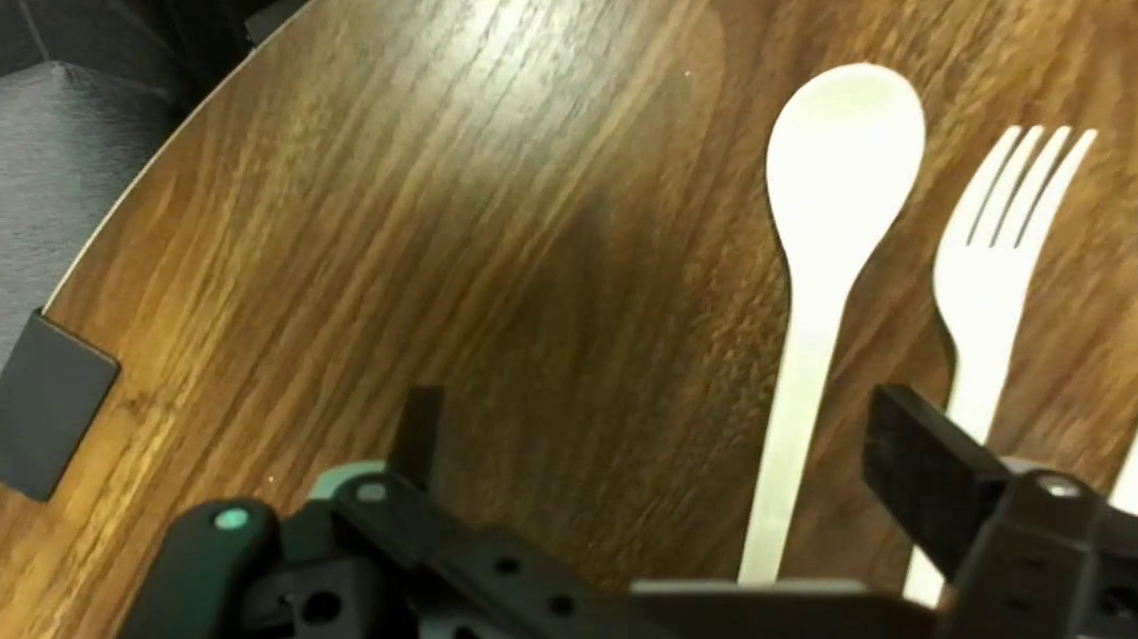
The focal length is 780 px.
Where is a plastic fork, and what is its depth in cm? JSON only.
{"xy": [984, 287], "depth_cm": 20.5}
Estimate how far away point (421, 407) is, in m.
0.14
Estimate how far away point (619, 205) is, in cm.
20.6
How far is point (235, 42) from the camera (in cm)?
110.6
